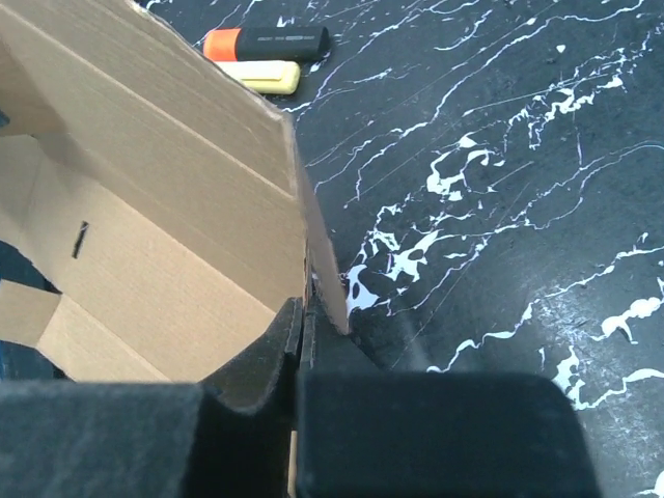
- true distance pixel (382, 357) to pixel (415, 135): 0.139 meters
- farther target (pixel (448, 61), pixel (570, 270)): pixel (448, 61)
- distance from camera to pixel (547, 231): 0.241 meters
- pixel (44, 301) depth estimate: 0.303 meters
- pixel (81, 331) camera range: 0.300 meters
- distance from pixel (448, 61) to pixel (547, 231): 0.127 meters
